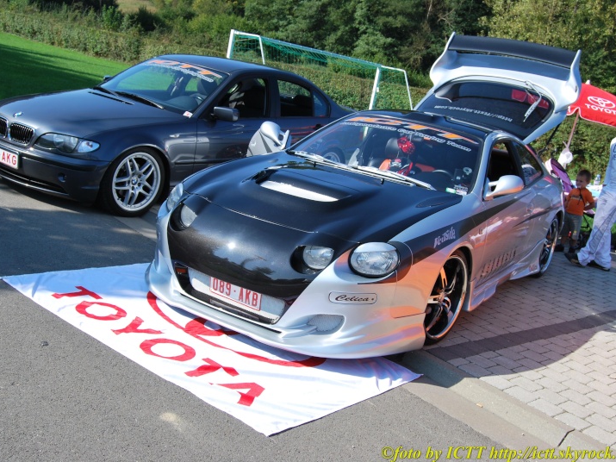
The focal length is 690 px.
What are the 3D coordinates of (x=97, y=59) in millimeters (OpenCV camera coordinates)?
(-9030, -7384, 29555)

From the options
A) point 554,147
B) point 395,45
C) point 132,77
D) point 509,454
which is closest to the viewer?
point 509,454

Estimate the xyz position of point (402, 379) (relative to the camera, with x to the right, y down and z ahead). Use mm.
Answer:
(631, 989, 4561)

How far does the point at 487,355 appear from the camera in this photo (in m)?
5.21

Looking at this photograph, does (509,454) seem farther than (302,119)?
No

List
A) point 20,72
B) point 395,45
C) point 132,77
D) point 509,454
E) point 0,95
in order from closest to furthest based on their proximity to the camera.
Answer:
point 509,454 → point 132,77 → point 0,95 → point 20,72 → point 395,45

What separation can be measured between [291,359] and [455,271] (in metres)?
1.50

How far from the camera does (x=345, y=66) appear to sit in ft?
67.8

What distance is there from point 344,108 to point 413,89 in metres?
14.7

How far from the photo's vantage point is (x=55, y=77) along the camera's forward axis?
674 inches

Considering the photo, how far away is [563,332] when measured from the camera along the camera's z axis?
6065 mm

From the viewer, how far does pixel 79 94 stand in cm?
764

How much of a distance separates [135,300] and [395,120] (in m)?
2.79

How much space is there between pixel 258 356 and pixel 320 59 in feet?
53.7

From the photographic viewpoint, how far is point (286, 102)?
8581 millimetres

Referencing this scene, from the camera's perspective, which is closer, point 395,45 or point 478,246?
point 478,246

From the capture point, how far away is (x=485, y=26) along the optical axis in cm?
3884

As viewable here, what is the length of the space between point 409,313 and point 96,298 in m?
2.23

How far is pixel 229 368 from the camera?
4.30m

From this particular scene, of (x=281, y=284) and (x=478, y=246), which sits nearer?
(x=281, y=284)

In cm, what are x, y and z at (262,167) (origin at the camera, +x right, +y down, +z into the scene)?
(-36, -51, 548)

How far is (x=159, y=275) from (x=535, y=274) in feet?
14.9

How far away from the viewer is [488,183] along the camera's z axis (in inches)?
223
